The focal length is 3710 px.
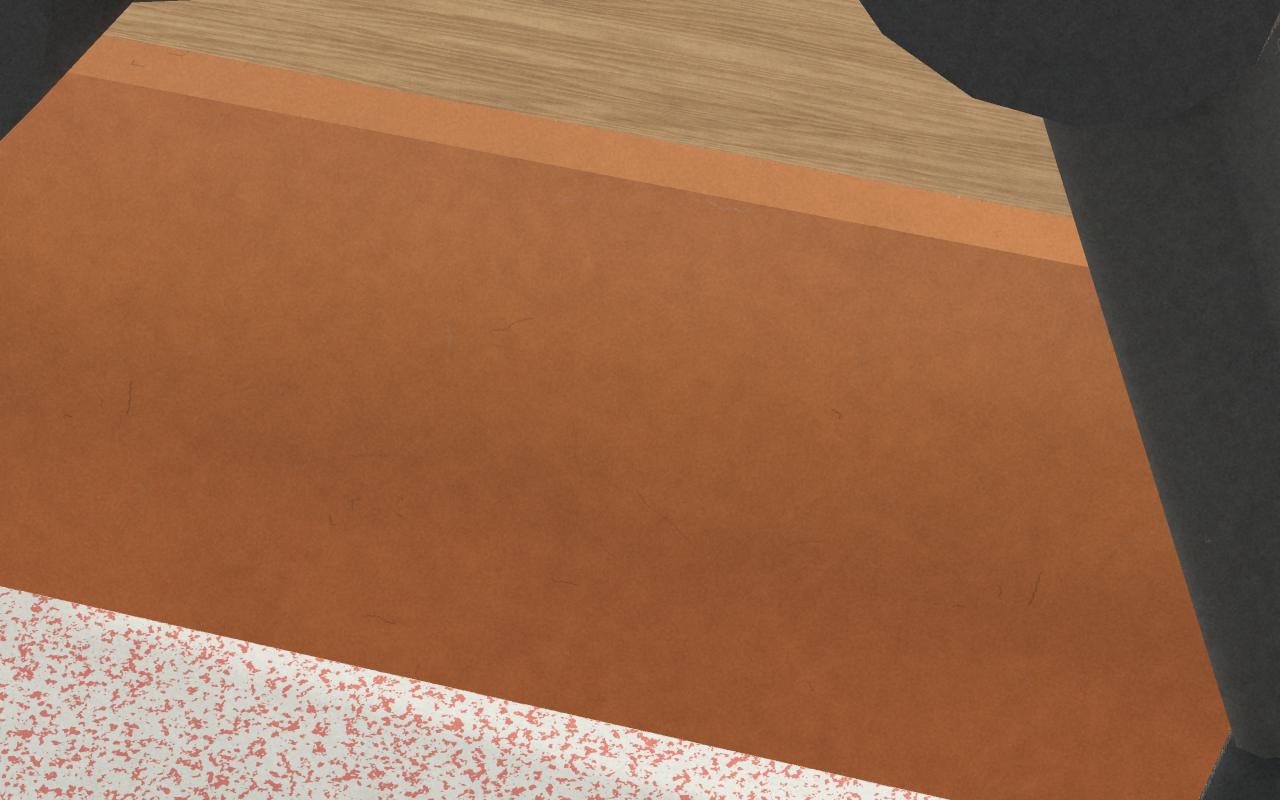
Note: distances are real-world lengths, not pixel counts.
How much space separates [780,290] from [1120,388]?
102 millimetres

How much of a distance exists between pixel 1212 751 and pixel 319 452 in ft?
0.97

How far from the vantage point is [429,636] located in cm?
122.9

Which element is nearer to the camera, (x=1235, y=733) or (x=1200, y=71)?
(x=1200, y=71)

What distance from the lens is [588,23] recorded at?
273.5cm

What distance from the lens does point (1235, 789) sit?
851mm

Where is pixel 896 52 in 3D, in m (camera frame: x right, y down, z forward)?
(0.187, -0.254, 2.706)

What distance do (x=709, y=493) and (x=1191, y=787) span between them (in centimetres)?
18.0

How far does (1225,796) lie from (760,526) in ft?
1.03

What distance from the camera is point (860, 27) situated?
2729 millimetres

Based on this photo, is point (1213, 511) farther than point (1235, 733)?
No

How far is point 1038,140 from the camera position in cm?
263.0

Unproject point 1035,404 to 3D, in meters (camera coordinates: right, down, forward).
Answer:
(0.115, 0.001, 1.080)

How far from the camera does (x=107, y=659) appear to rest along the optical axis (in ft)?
3.56

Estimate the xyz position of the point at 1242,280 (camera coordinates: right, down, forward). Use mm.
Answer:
(123, -24, 760)

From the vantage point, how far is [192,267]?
1148 millimetres

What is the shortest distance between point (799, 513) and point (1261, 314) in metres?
0.39

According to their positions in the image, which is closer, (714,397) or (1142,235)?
(1142,235)

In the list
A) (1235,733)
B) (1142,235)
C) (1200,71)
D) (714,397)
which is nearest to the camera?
(1200,71)

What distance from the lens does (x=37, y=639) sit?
1.09m

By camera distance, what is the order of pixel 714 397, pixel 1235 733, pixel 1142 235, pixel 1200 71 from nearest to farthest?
pixel 1200 71
pixel 1142 235
pixel 1235 733
pixel 714 397

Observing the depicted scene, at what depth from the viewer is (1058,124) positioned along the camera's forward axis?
766 mm
